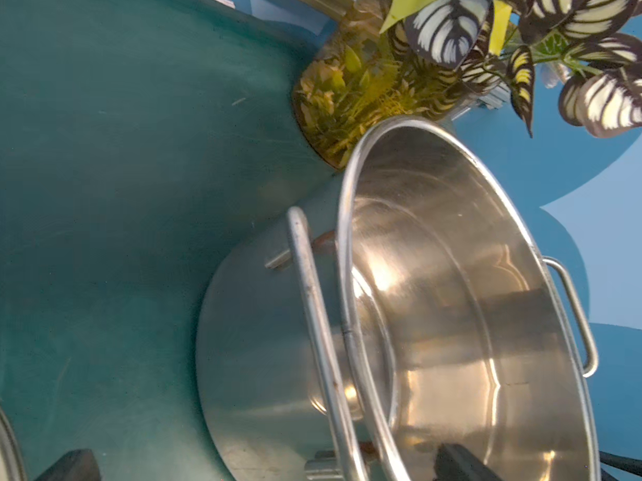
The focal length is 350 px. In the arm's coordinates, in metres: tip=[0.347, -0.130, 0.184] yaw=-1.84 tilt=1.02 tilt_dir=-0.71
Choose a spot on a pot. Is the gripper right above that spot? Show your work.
Pot: pixel (383, 367)
Where the gripper would land: (116, 420)
Error right in the image ≈ 0.264 m
Error up in the image ≈ 0.043 m
Image right, in the arm's axes = (cos(yaw), sin(yaw)) = (cos(-1.84), sin(-1.84)) = (-0.266, -0.964)
Image up, in the arm's axes = (-sin(yaw), cos(yaw)) = (0.964, -0.266)
Move = error right × image right + error up × image up = 0.264 × (-0.266, -0.964) + 0.043 × (0.964, -0.266) = (-0.029, -0.266) m
Goal = tip + move = (0.347, -0.130) + (-0.029, -0.266) = (0.318, -0.396) m
Length of the move = √((-0.029)² + (-0.266)²) = 0.268 m
Lined up (within 0.02 m)? 0.268 ≥ 0.02, so no
